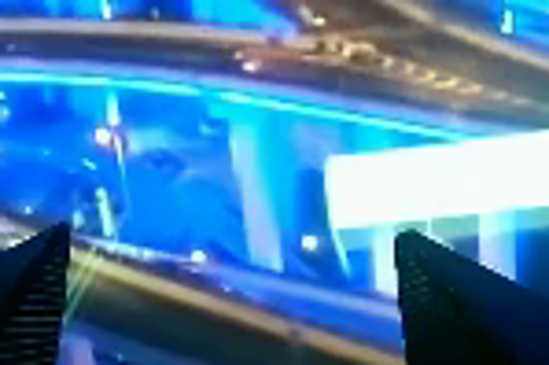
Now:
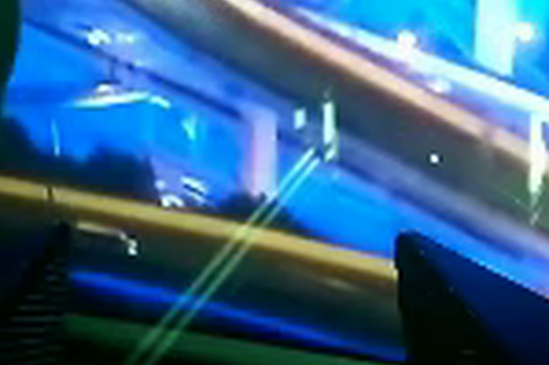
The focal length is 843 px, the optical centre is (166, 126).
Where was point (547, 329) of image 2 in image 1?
on the gripper
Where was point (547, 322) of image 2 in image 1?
on the gripper
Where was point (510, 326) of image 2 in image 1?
on the gripper
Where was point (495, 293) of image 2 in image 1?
on the gripper
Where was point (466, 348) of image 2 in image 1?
on the gripper
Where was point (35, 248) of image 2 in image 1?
on the gripper
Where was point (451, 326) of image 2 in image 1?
on the gripper
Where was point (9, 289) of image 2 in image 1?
on the gripper
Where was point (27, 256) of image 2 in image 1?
on the gripper
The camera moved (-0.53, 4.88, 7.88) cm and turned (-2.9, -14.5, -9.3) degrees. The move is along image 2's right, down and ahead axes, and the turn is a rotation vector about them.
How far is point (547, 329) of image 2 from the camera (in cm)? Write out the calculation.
In image 1: it moves with the camera, so can't triangulate
Depth by eye ≈ 11.7 cm
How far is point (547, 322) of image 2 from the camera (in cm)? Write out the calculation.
In image 1: it moves with the camera, so can't triangulate
Depth by eye ≈ 11.9 cm
